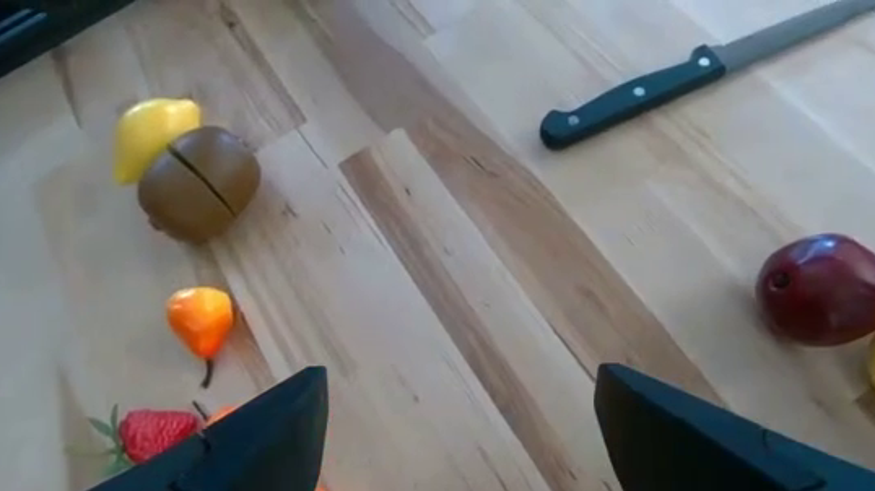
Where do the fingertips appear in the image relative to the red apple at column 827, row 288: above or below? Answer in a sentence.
In the image, the fingertips are below the red apple at column 827, row 288.
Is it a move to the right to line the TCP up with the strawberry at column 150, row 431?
No
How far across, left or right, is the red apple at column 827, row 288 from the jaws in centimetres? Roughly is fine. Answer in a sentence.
The left/right gap between the gripper fingers and the red apple at column 827, row 288 measures 15 centimetres right.
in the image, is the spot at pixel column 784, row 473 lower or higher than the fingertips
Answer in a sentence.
In the image, the spot at pixel column 784, row 473 appears lower than the fingertips.
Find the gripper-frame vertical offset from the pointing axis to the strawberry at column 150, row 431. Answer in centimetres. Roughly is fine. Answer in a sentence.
For the arm to point straight at the strawberry at column 150, row 431, its up/down shift in the gripper's own frame is 9 centimetres down.
